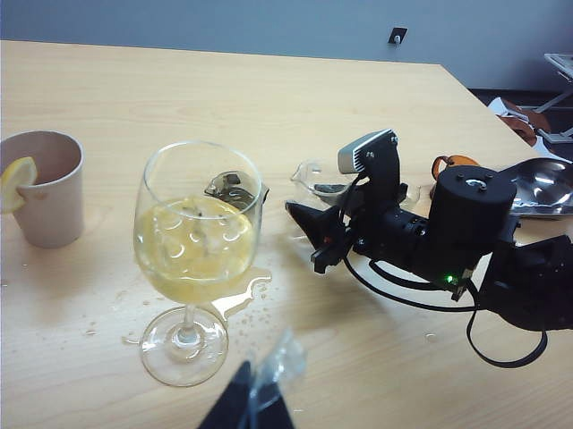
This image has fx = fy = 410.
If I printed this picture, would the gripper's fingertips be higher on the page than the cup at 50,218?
no
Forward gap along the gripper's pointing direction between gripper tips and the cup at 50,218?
251 mm
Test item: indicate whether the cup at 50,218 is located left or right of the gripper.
left
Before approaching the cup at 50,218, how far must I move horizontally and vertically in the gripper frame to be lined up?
left: 211 mm, then down: 100 mm
